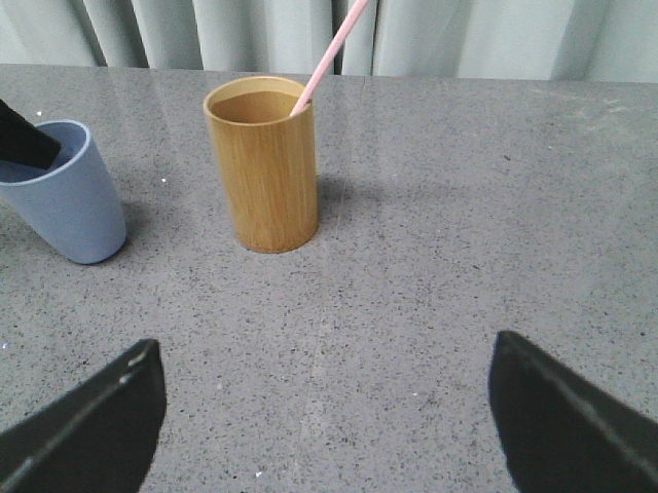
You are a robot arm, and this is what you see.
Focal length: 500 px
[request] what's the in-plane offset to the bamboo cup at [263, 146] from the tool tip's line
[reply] Left: 4.9 centimeters / up: 0.3 centimeters
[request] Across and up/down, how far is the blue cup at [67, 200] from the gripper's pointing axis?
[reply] Left: 19.6 centimeters / down: 3.8 centimeters
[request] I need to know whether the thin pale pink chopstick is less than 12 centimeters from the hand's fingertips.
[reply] No
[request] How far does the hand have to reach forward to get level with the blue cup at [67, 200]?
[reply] Approximately 26.2 centimeters
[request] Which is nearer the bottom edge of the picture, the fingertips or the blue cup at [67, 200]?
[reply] The fingertips
